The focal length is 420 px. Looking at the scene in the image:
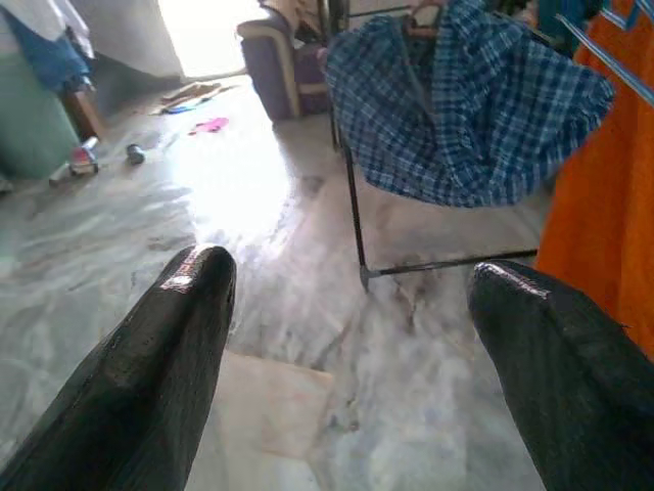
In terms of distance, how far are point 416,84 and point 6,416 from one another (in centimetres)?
116.1

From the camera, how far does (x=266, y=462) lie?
840 mm

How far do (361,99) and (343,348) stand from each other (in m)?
0.641

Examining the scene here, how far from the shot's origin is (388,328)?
1052 mm

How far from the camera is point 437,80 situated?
1.560 ft

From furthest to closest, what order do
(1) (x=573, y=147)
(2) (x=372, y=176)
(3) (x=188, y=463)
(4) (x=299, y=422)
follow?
(4) (x=299, y=422)
(2) (x=372, y=176)
(1) (x=573, y=147)
(3) (x=188, y=463)

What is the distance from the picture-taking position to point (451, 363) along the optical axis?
3.135 ft

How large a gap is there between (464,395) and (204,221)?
1.060 metres

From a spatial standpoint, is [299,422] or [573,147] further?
[299,422]

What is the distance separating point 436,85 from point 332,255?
847 mm

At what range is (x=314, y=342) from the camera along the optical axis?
1047 millimetres

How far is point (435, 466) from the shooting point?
2.614 ft

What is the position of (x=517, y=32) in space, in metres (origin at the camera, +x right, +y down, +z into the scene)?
(0.193, -0.221, 0.429)

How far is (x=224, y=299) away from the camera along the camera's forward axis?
0.290 feet

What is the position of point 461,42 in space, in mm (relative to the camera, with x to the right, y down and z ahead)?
(142, -221, 452)

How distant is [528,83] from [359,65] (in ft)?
0.711

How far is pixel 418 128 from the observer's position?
0.546 m

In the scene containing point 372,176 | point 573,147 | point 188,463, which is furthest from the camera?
point 372,176

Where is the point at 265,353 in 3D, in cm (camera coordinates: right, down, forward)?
(-16.4, 27.0, 103.7)

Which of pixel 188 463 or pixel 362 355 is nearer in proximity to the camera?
pixel 188 463

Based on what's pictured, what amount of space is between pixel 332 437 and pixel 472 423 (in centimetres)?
28.8

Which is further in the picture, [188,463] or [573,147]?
[573,147]

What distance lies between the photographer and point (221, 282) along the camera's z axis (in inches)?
3.40
